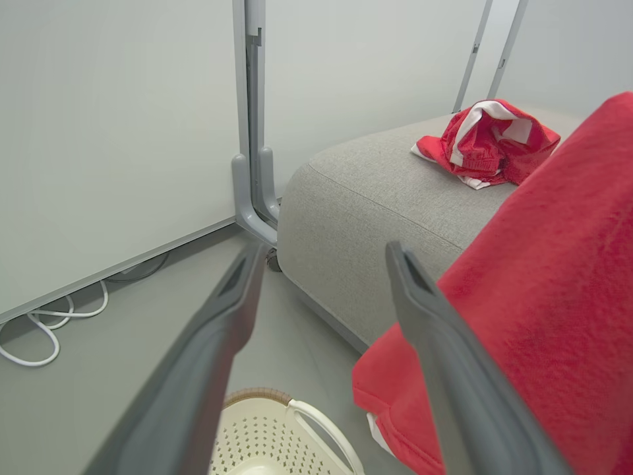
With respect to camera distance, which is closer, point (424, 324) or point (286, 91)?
point (424, 324)

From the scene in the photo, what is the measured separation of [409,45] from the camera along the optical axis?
3.281 ft

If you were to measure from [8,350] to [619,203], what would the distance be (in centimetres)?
86.6

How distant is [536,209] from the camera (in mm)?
164

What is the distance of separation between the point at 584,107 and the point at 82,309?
63.41 inches

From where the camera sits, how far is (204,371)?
2.59 inches

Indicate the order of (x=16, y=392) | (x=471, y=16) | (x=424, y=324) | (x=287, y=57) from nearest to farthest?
1. (x=424, y=324)
2. (x=16, y=392)
3. (x=287, y=57)
4. (x=471, y=16)

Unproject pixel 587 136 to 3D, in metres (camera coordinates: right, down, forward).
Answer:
(0.130, -0.048, 0.141)

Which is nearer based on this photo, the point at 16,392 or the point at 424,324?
the point at 424,324

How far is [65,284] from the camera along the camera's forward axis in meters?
0.623

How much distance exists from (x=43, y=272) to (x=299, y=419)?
526 mm

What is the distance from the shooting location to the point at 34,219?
53.6cm

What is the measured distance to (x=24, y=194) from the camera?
509 mm

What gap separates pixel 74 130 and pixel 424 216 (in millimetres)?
554

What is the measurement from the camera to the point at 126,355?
0.607 meters

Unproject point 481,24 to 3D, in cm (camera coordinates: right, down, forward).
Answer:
(68.0, -87.7, 123.4)

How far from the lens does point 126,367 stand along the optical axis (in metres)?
0.587

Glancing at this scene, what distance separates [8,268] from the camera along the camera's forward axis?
54.0 cm

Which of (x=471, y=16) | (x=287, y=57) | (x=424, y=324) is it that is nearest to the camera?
(x=424, y=324)

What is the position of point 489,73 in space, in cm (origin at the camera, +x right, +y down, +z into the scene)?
(74.5, -70.6, 130.2)

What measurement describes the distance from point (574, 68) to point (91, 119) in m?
1.447

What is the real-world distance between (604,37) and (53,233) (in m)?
1.597

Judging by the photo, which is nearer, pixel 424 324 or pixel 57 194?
pixel 424 324
